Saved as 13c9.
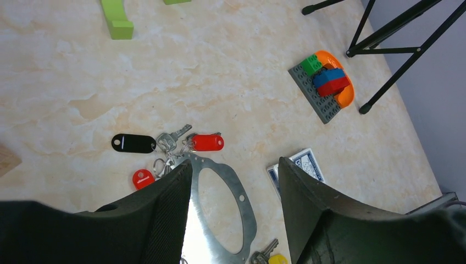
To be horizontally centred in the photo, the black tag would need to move right.
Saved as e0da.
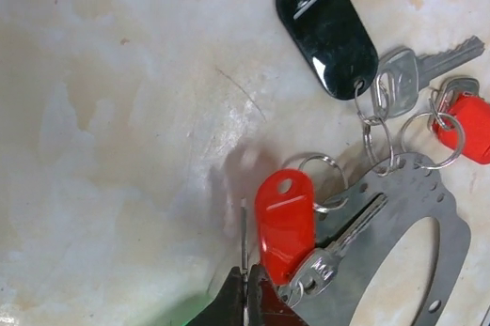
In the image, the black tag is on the right.
